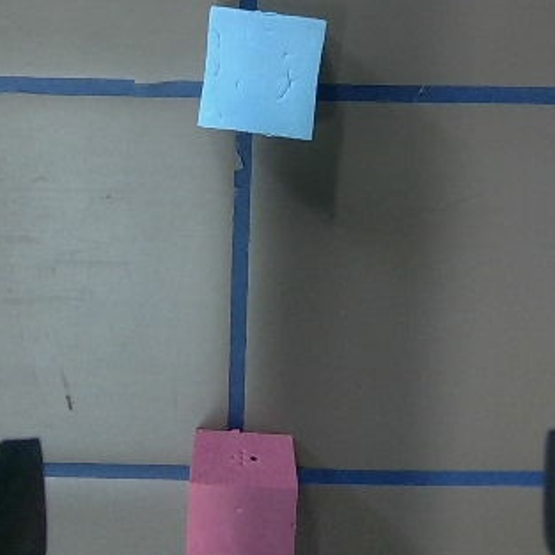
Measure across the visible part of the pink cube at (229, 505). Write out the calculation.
Physical size ≈ 5.7 cm
Edge pixels: (190, 504), (295, 508)
Size in pixels = √((295 − 190)² + (508 − 504)²) = 105 px
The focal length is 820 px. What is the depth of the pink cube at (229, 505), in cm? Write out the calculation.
Depth = focal length × physical size ÷ size in pixels = 820 × 5.7 ÷ 105 = 44.5 cm
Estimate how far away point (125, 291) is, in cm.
49.1
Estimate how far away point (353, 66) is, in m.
0.469
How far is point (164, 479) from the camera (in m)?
0.511
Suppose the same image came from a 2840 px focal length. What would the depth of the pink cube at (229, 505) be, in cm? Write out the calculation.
Depth = focal length × physical size ÷ size in pixels = 2840 × 5.7 ÷ 105 = 154.2 cm
